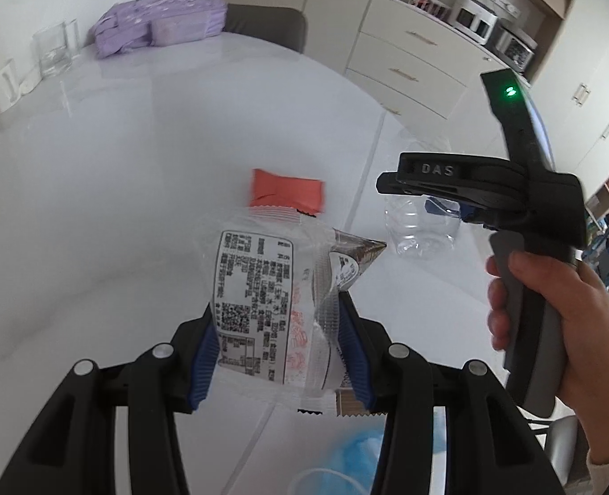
The real-world distance between the purple bag at pixel (159, 19) and the white table at pixel (105, 193) is approximately 46.7 centimeters.
The direct distance between the red packet at pixel (287, 190) and point (54, 213) works out to 26.1 centimeters.
From where the picture was taken, the purple bag at pixel (159, 19) is about 37.6 centimeters away.
The range from the camera to point (54, 213) is 20.4 centimeters.
The range from the camera to the white table at pixel (105, 193) is 23.5 centimeters.
From where the picture was taken, the red packet at pixel (287, 190) is about 26.8 centimeters away.
